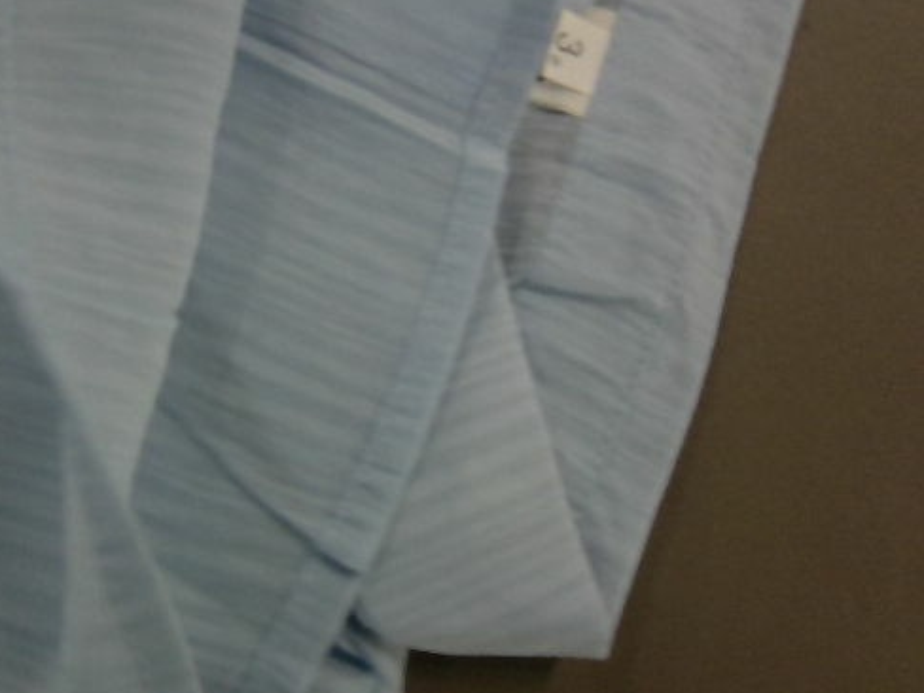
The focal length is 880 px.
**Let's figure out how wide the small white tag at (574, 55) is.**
0.5 inches

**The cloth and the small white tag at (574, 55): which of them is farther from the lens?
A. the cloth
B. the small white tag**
B. the small white tag

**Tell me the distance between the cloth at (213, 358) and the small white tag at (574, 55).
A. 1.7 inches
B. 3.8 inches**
B. 3.8 inches

